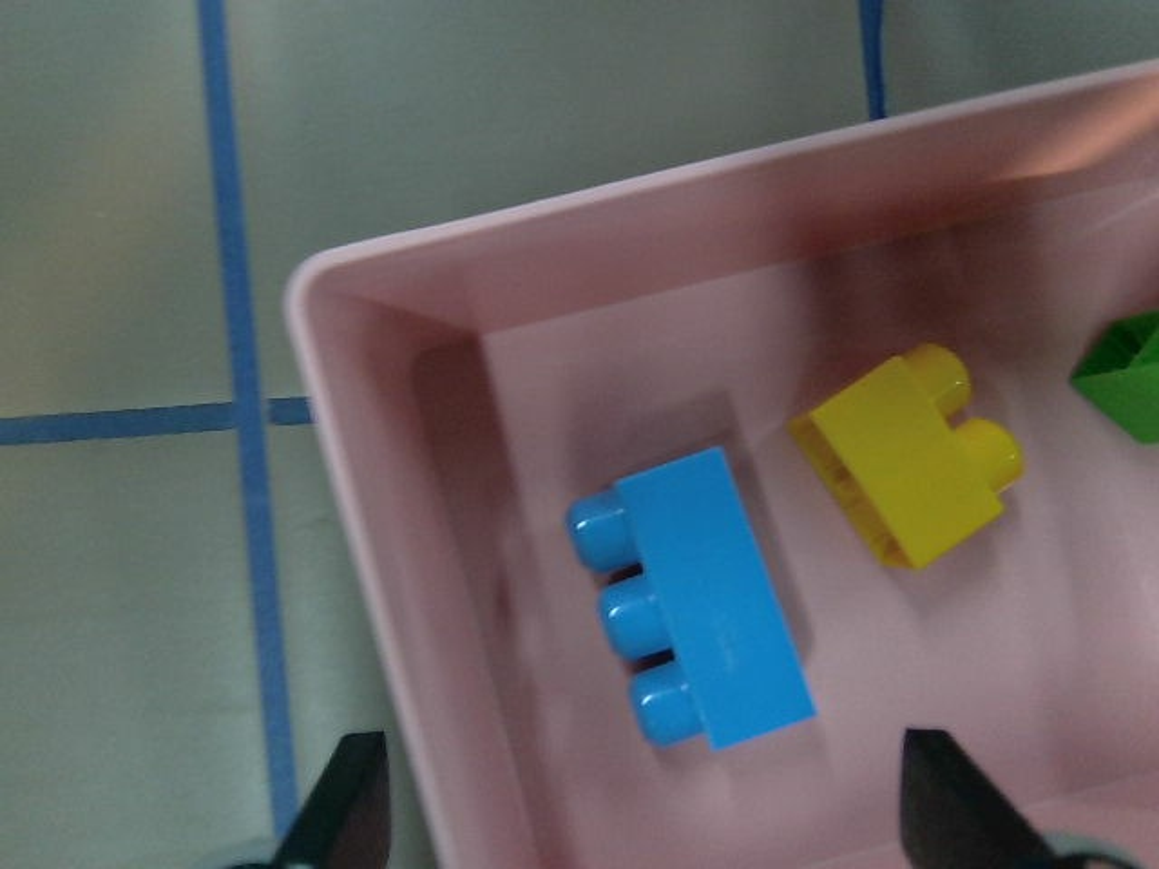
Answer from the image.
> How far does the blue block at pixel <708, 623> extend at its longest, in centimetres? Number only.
9.5
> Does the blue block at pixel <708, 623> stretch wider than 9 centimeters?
no
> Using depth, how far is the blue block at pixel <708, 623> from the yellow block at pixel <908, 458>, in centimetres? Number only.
8.6
